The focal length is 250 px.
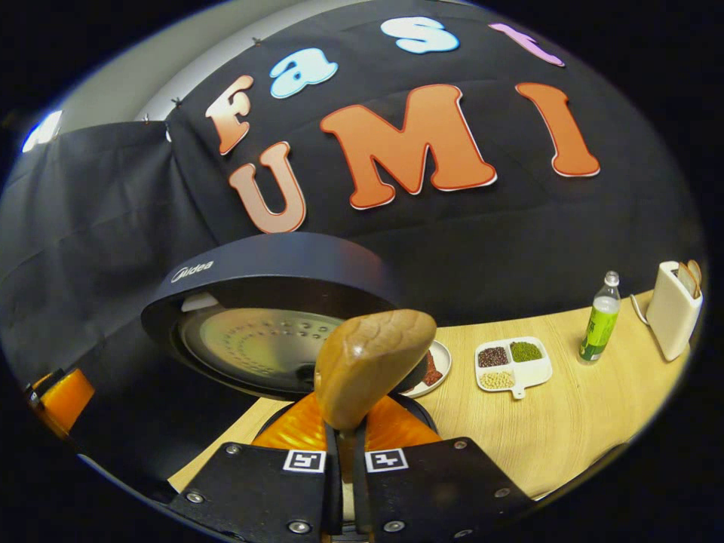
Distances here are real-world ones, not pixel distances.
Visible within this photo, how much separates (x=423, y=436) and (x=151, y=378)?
97.8cm

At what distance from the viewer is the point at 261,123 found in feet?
1.715

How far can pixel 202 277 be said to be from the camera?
0.286 ft

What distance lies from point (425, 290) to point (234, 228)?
2.182ft

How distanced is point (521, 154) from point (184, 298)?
606 millimetres

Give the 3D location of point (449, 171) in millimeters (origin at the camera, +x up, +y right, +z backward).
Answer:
(247, 194, -464)

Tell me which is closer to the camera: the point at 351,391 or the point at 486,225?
the point at 351,391

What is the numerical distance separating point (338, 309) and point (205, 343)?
12.9 centimetres

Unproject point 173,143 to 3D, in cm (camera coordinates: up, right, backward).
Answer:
(63.2, -77.6, -64.2)

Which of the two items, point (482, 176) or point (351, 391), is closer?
point (351, 391)

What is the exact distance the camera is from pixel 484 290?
1.815 feet

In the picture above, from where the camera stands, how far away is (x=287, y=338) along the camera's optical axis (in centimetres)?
15.2

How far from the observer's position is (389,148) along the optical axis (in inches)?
18.81

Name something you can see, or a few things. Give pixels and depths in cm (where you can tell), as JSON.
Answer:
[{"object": "wooden spoon", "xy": [374, 362], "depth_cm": 7.4}, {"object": "table", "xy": [581, 421]}, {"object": "open lid", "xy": [265, 302], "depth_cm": 9.1}, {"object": "small plate", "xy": [440, 363], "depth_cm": 46.3}, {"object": "white chopstick holder", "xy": [676, 308]}, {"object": "green bottle", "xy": [599, 317]}]

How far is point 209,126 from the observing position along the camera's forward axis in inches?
22.32

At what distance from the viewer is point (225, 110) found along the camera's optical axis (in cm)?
52.3

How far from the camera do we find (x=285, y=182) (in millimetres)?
597

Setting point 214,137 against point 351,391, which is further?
point 214,137
